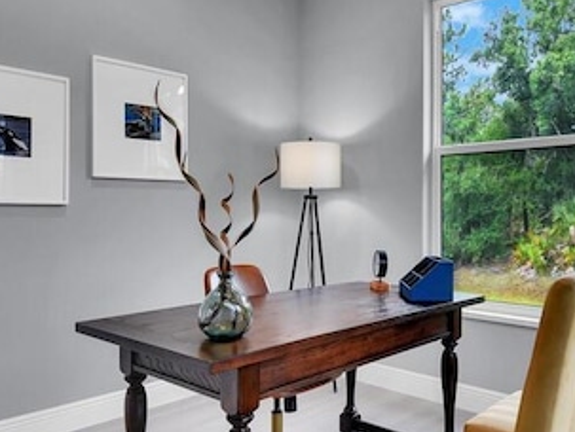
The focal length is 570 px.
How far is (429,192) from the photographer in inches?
134

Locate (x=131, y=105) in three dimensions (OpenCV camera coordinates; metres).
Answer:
(-0.85, -0.62, 3.25)

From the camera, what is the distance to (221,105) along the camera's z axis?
12.1ft

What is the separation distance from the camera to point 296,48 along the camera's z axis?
4.17 metres

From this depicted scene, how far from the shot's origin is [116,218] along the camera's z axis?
10.5 ft

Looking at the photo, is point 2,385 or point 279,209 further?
point 279,209

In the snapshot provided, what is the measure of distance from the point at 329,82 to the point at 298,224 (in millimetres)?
1030

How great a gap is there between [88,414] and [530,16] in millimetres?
3167

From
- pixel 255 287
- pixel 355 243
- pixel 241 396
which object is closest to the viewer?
pixel 241 396

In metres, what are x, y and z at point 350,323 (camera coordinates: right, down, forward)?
(0.21, 0.34, 1.80)

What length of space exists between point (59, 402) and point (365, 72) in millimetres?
2610

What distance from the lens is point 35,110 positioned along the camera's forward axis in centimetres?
290

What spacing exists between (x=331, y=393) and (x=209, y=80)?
2077 millimetres

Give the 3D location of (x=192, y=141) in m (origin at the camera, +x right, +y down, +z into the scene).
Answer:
(-0.56, -0.46, 3.52)

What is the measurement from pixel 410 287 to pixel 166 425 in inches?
62.7

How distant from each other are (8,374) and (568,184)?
2893mm

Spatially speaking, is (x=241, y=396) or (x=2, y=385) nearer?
(x=241, y=396)

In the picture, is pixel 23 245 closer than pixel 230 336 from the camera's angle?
No

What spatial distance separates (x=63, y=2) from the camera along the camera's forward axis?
3.02m

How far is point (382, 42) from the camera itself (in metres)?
3.62

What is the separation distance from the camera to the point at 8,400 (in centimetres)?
284

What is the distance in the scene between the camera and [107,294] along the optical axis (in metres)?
3.17

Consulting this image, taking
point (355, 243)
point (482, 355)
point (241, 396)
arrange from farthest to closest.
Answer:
point (355, 243) → point (482, 355) → point (241, 396)
